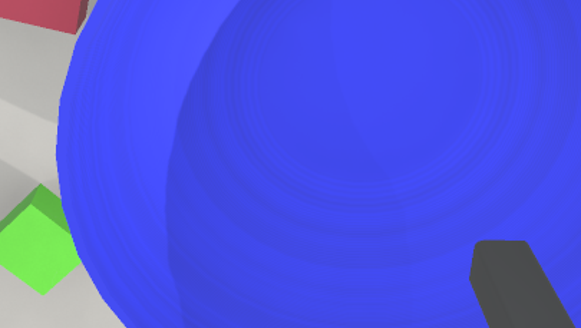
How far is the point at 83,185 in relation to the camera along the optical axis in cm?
24.0

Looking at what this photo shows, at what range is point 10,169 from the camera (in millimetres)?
311

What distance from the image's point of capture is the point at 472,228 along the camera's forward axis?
311mm

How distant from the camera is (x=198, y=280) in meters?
0.29

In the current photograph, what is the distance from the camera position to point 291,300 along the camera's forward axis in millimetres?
304

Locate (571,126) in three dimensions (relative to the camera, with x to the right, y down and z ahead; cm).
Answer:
(9.9, -1.3, 28.8)

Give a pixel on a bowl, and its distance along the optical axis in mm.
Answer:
(402, 115), 303 mm

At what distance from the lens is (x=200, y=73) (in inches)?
11.04

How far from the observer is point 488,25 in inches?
11.22

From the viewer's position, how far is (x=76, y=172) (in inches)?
9.19
